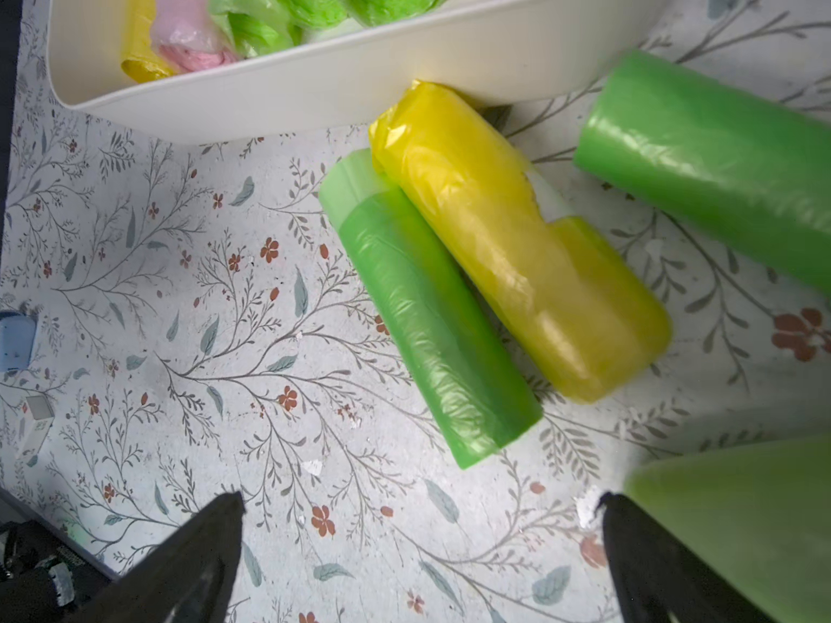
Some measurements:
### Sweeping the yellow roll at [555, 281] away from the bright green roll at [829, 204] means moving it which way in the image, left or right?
Left.

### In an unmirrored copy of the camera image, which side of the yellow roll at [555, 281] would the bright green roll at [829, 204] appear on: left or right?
Right.

